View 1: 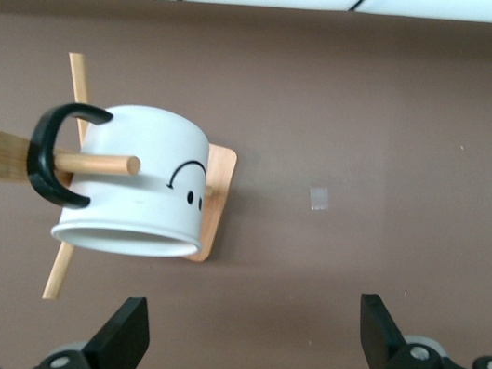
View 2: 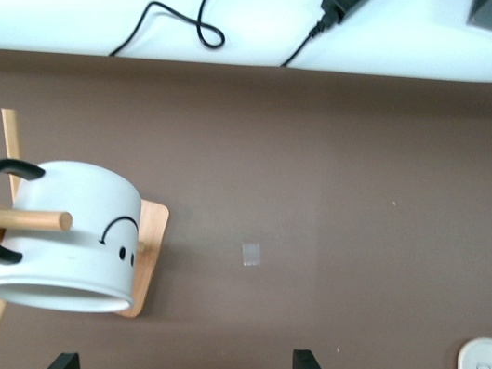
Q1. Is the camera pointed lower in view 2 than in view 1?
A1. no

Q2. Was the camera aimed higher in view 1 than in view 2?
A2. no

